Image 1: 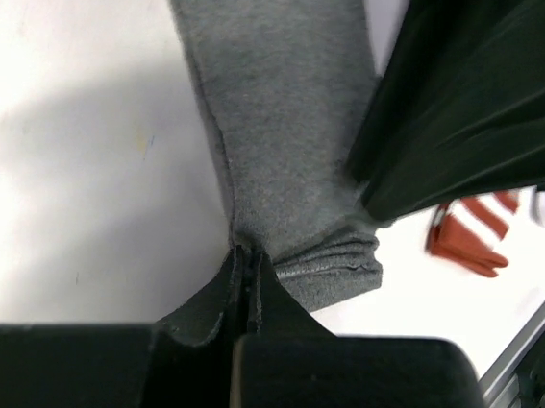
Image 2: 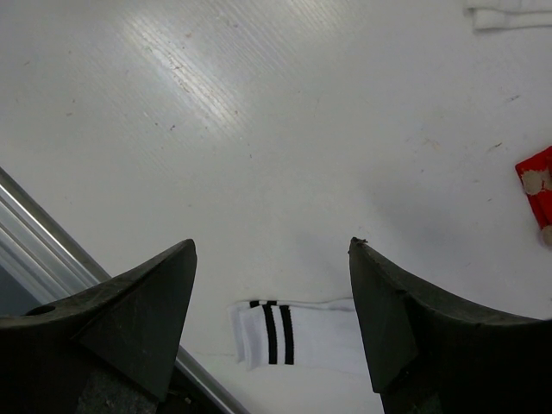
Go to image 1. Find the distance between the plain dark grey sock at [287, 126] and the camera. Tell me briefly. Roughly 0.158 meters.
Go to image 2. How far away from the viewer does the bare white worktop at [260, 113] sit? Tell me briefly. Depth: 0.289 meters.
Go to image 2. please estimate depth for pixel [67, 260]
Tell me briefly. Roughly 0.378 meters.
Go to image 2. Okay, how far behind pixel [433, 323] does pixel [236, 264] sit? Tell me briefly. 0.274 meters farther.
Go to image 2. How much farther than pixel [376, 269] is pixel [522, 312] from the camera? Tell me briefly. 0.190 meters.
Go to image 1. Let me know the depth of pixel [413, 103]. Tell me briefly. Roughly 0.115 meters from the viewpoint.
